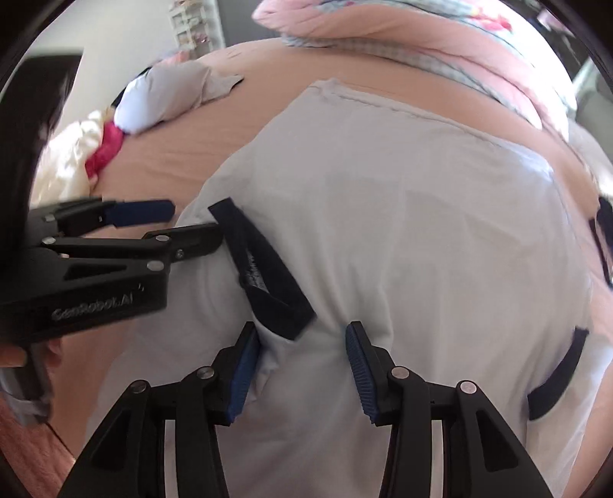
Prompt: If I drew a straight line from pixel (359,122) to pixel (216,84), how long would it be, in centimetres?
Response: 26.1 centimetres.

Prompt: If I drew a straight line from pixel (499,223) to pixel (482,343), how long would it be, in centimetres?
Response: 11.1 centimetres.

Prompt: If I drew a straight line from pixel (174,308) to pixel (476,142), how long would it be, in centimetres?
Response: 36.8 centimetres.

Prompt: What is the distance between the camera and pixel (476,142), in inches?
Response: 8.6 inches.

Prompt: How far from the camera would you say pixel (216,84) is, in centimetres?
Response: 28.6 centimetres.

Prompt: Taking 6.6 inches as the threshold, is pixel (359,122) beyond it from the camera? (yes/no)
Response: Yes.

